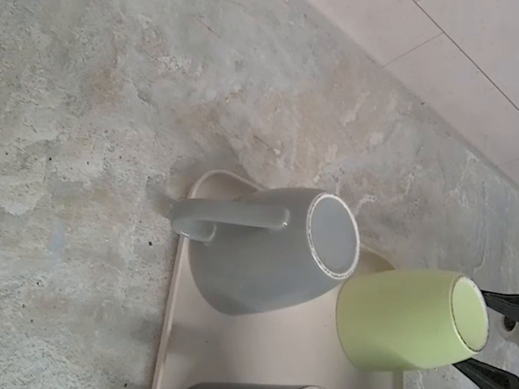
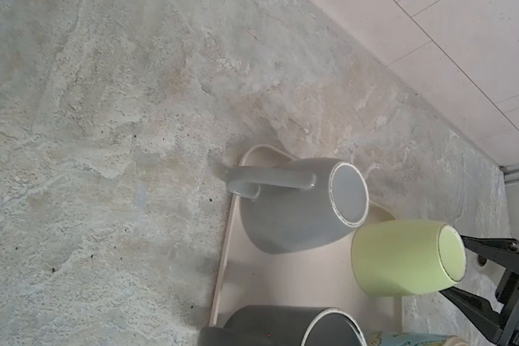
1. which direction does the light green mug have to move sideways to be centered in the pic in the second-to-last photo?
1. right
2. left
2. left
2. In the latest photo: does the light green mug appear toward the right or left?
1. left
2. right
2. right
